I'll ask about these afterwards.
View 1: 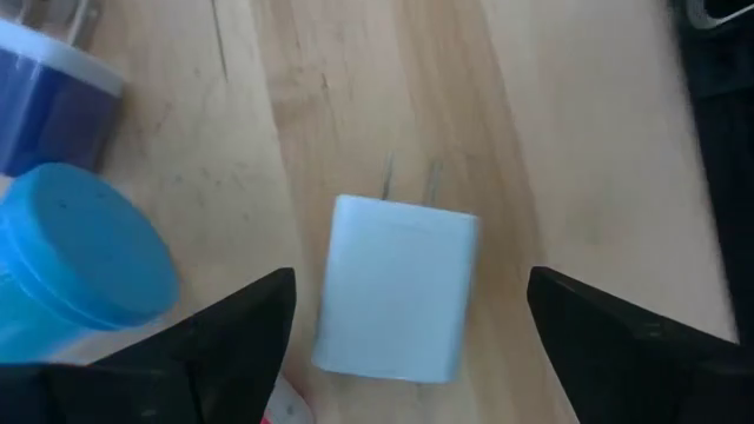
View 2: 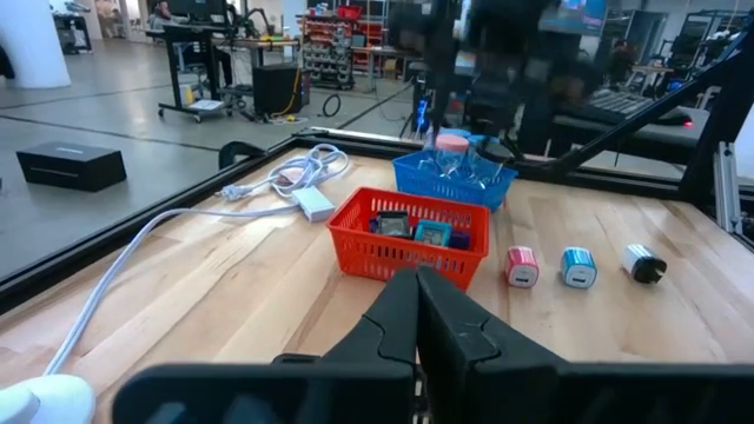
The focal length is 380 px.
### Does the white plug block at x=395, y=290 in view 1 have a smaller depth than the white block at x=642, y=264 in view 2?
Yes.

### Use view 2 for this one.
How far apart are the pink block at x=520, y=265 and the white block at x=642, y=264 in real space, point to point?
145 millimetres.

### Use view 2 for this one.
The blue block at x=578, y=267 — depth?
388 millimetres.

